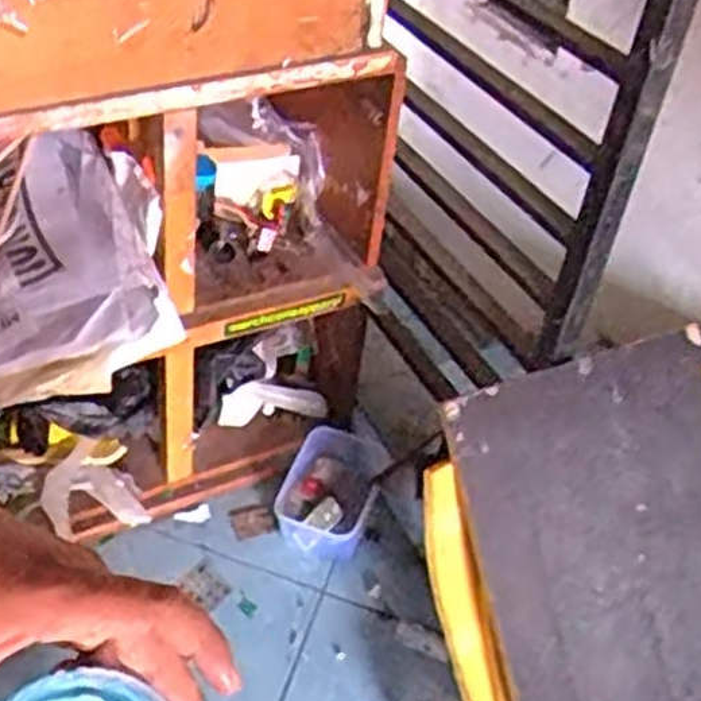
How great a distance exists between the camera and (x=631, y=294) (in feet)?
7.372

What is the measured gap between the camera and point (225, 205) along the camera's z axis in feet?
4.643

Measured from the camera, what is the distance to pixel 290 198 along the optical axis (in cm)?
147.9

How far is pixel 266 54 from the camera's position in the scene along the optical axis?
1051mm

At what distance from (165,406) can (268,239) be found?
0.291 metres

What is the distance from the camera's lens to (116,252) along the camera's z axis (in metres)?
1.205

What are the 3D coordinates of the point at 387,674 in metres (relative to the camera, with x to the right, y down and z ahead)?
(0.048, 0.450, 1.400)

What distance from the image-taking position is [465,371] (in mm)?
1453

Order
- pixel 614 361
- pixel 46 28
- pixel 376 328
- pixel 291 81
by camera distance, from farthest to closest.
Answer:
pixel 376 328 > pixel 614 361 > pixel 291 81 > pixel 46 28

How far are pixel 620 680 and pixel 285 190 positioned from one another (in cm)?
81.1

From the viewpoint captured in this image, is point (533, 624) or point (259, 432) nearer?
point (533, 624)

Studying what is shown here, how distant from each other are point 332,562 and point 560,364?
48.0 cm

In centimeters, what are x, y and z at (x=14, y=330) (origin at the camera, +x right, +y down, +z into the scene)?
(-42.1, -2.5, 116.8)

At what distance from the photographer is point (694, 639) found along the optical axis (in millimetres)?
1294

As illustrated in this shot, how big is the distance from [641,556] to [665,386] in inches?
8.44

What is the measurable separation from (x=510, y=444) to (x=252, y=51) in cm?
61.5

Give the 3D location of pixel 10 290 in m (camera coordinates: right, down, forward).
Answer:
(-0.438, -0.077, 1.195)

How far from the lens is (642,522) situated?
1264mm

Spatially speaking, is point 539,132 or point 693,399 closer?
point 539,132

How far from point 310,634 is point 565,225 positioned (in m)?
0.697

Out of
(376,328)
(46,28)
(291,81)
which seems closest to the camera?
(46,28)

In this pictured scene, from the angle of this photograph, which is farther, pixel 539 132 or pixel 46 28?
pixel 539 132

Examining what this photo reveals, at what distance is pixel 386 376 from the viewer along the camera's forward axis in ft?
5.207
